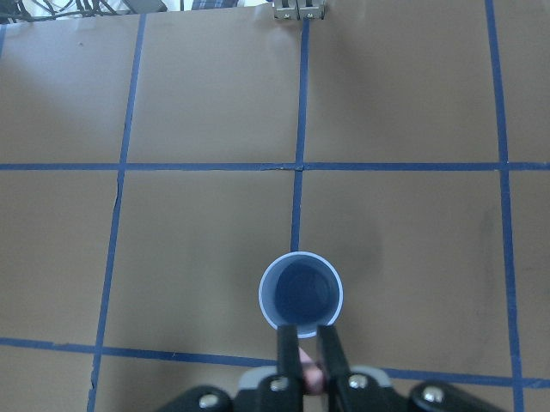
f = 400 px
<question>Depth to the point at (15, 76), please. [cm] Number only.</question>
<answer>60.3</answer>
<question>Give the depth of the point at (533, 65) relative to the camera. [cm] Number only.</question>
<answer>48.3</answer>
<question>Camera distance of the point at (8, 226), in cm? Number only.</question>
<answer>54.9</answer>
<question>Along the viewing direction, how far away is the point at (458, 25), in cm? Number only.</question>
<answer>50.9</answer>
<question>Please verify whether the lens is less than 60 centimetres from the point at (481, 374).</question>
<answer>Yes</answer>
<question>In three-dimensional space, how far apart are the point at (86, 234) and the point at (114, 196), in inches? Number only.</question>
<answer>2.4</answer>
